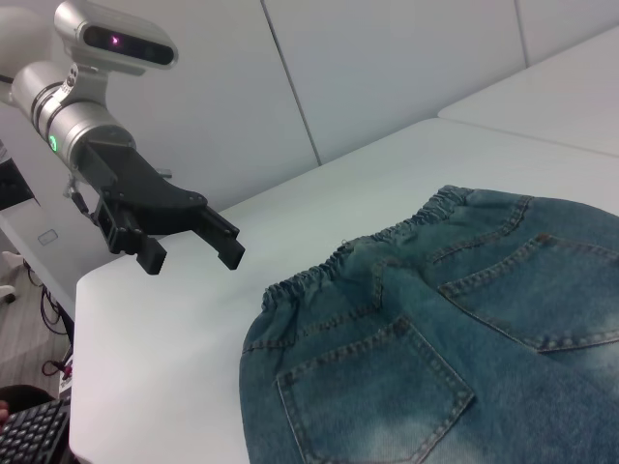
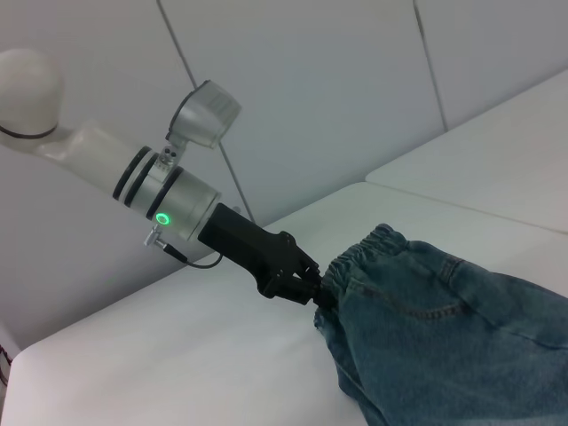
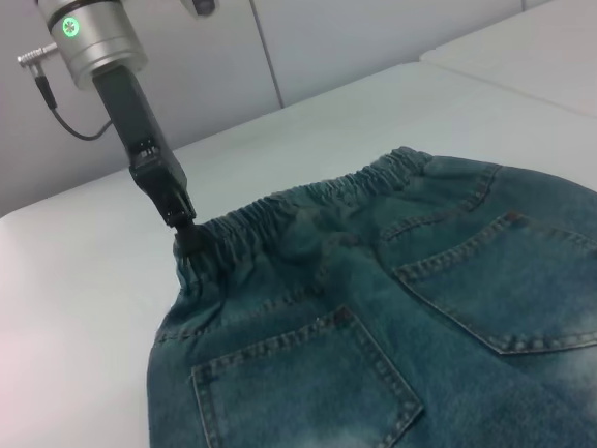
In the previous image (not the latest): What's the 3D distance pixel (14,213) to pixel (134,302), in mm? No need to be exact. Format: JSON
{"result_mm": 204}
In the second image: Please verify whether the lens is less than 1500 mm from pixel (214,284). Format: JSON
{"result": true}
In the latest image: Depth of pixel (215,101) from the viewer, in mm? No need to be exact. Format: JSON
{"result_mm": 834}
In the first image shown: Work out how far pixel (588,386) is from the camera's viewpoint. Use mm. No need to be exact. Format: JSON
{"result_mm": 339}
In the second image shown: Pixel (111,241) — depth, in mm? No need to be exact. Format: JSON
{"result_mm": 804}
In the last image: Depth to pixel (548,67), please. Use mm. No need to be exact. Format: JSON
{"result_mm": 730}
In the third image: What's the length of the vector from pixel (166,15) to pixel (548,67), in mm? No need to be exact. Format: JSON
{"result_mm": 455}
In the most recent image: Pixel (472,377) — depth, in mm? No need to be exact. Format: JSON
{"result_mm": 326}
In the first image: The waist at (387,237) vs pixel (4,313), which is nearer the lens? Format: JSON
{"result": "waist at (387,237)"}
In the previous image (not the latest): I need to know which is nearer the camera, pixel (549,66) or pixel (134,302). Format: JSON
{"result": "pixel (134,302)"}
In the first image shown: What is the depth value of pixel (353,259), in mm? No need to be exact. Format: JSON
{"result_mm": 516}
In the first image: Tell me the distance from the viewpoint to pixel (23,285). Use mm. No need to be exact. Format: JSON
{"result_mm": 2901}
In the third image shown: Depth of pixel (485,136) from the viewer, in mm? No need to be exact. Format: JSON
{"result_mm": 623}
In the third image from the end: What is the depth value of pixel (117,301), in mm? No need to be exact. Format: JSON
{"result_mm": 730}
